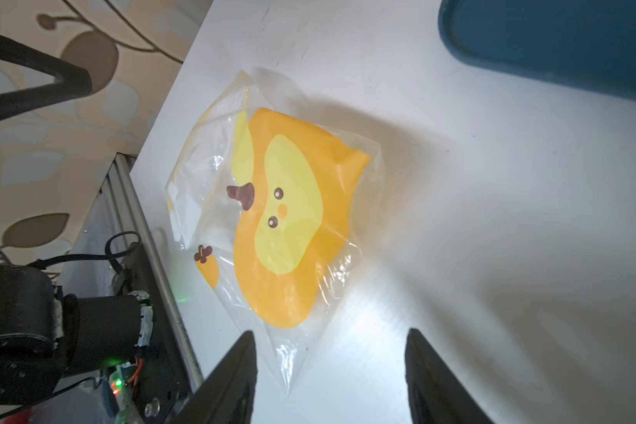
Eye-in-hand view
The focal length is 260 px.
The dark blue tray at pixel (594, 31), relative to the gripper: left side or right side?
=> Right.
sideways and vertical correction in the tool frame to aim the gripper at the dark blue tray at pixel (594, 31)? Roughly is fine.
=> 5 in to the right / 4 in up.
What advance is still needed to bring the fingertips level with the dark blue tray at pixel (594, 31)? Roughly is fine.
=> About 3 in.
